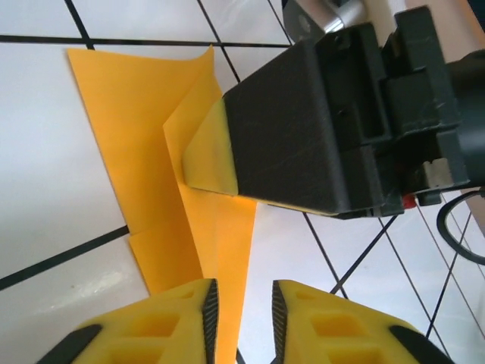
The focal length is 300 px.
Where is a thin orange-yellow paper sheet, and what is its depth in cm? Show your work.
Location: (147, 105)
Edge pixels: (142, 57), (236, 344)
Span in pixels = √((236 - 142)² + (344 - 57)²) = 302 px
Real span ≈ 16.7 cm
Distance from the camera = focal length · real span / span in pixels = 300 · 16.7 / 302 = 16.6 cm
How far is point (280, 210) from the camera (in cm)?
20.6
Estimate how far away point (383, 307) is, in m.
0.244
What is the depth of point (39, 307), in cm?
10.9
